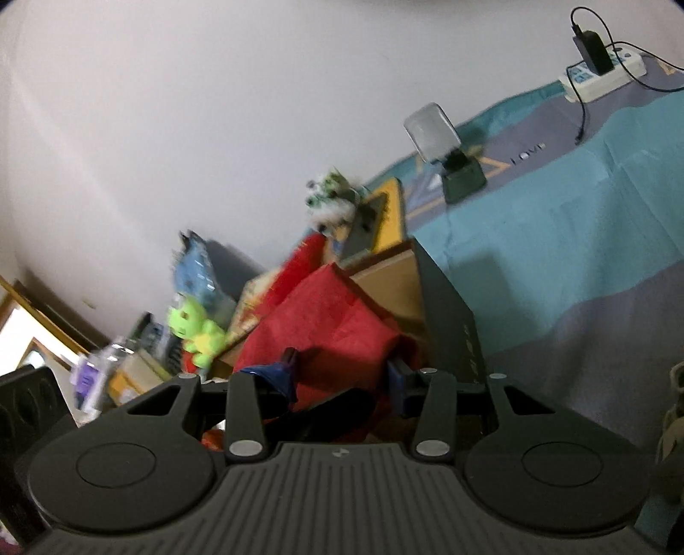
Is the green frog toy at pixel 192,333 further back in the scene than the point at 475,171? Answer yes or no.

Yes

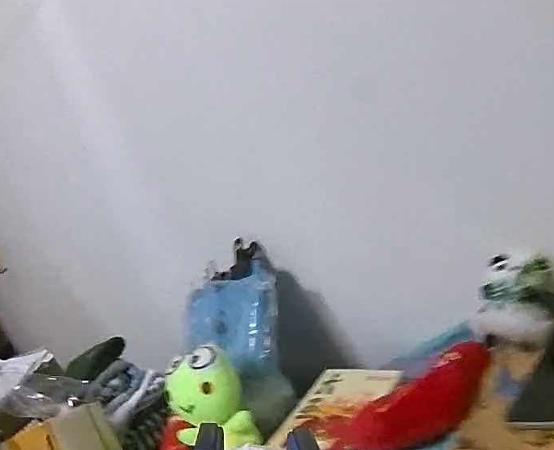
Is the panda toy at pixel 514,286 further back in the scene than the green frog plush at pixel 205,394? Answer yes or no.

No

